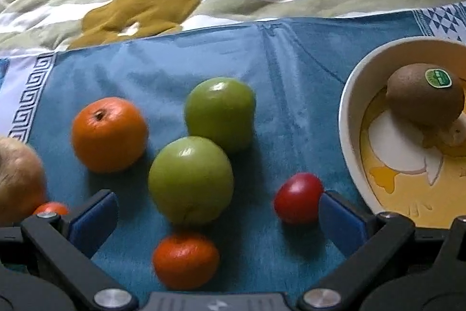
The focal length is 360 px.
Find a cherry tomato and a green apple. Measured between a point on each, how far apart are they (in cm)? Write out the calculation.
Cherry tomato: at (297, 199), depth ≈ 20.6 cm
Green apple: at (191, 173), depth ≈ 20.3 cm
Gap across the image ≈ 6.5 cm
Depth gap = 20.6 - 20.3 = 0.3 cm
Straight-line distance = sqrt(gap across the image^2 + depth gap^2) = sqrt(6.5^2 + 0.3^2) = 6.5 cm
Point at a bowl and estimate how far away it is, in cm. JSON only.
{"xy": [464, 61], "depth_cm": 25.4}
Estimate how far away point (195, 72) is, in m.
0.312
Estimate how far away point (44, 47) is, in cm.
70.8
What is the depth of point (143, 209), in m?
0.238
